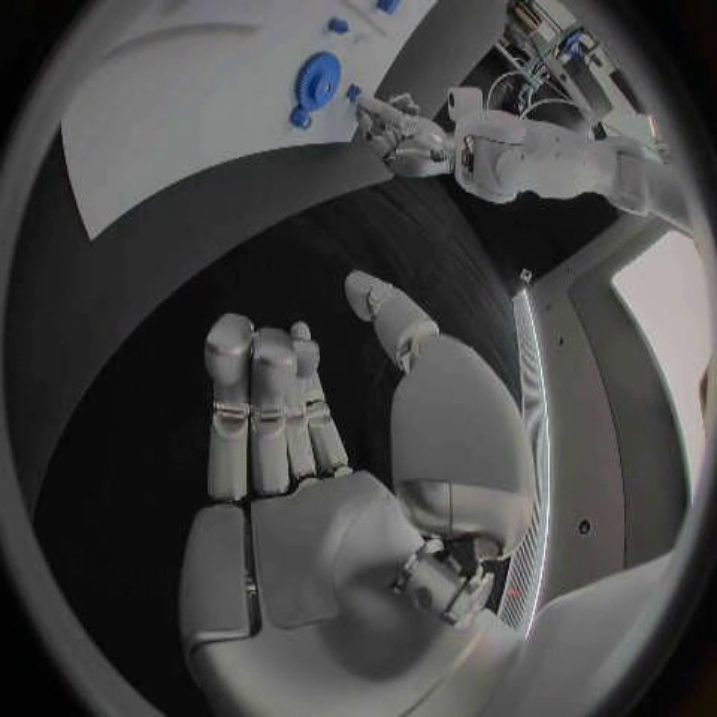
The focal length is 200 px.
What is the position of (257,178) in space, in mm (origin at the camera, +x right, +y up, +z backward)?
(-128, 193, -212)

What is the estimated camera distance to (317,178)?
1.083ft

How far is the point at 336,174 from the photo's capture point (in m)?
0.372

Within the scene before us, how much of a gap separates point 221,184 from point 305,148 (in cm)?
14.0

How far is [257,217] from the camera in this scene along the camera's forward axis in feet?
0.904

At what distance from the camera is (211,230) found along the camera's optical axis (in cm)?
20.7

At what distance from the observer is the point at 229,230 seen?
0.239 metres

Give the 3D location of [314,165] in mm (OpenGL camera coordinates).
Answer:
(-67, 272, -289)

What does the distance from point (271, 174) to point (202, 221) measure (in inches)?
4.36

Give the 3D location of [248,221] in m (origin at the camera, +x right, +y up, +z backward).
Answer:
(-0.162, 0.170, -0.263)

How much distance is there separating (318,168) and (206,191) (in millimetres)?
221

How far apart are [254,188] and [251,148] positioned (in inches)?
2.54

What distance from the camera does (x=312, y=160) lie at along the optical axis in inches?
10.82

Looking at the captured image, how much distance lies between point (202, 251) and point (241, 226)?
0.069 meters

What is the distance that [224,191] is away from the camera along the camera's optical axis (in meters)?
0.182

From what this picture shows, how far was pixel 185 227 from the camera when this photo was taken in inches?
6.52

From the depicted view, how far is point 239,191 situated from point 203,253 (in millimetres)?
84

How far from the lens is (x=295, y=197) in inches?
12.70
